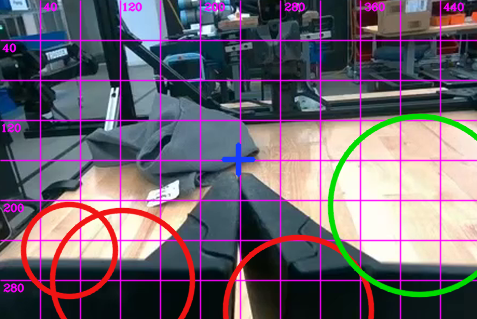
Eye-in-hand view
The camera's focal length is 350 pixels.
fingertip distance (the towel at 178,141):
42.2 cm.
